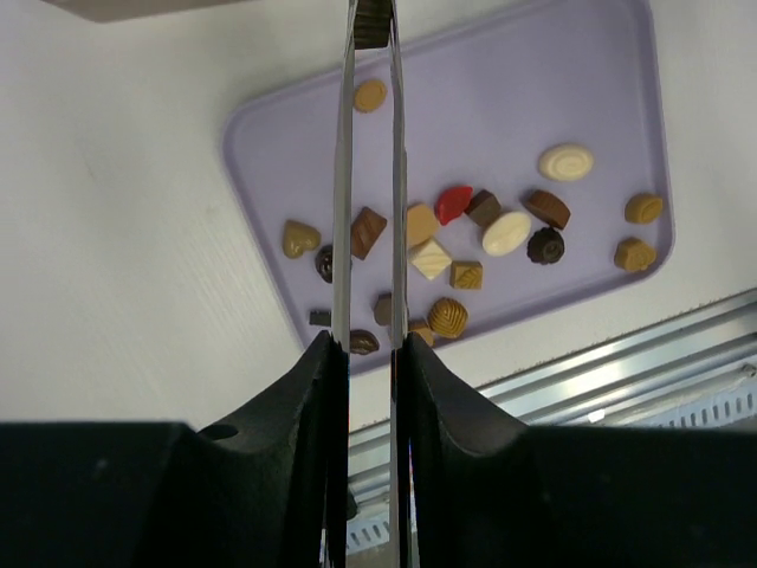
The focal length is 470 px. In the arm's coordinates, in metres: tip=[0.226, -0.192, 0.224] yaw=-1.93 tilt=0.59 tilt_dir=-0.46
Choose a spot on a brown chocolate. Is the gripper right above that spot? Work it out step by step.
Brown chocolate: at (545, 206)
Where the gripper would land: (352, 234)
Gap right in the picture ≈ 0.139 m
Gap up in the picture ≈ 0.021 m
Picture right, in the arm's axes = (cos(yaw), sin(yaw)) = (cos(-1.93), sin(-1.93)) = (-0.352, -0.936)
Picture up, in the arm's axes = (-sin(yaw), cos(yaw)) = (0.936, -0.352)
Move = gap right × picture right + gap up × picture up = 0.139 × (-0.352, -0.936) + 0.021 × (0.936, -0.352) = (-0.029, -0.137) m
Target = tip + move = (0.226, -0.192) + (-0.029, -0.137) = (0.197, -0.329) m
Distance to move = √((-0.029)² + (-0.137)²) = 0.140 m
Lined up (within 0.02 m)? 0.140 ≥ 0.02, so no
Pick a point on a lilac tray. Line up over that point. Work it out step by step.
Lilac tray: at (535, 77)
Where the gripper would land: (352, 234)
Gap right in the picture ≈ 0.130 m
Gap up in the picture ≈ 0.110 m
Picture right, in the arm's axes = (cos(yaw), sin(yaw)) = (cos(-1.93), sin(-1.93)) = (-0.352, -0.936)
Picture up, in the arm's axes = (-sin(yaw), cos(yaw)) = (0.936, -0.352)
Move = gap right × picture right + gap up × picture up = 0.130 × (-0.352, -0.936) + 0.110 × (0.936, -0.352) = (0.057, -0.160) m
Target = tip + move = (0.226, -0.192) + (0.057, -0.160) = (0.283, -0.352) m
Distance to move = √(0.057² + (-0.160)²) = 0.170 m
Lined up already (within 0.02 m)? 0.170 ≥ 0.02, so no
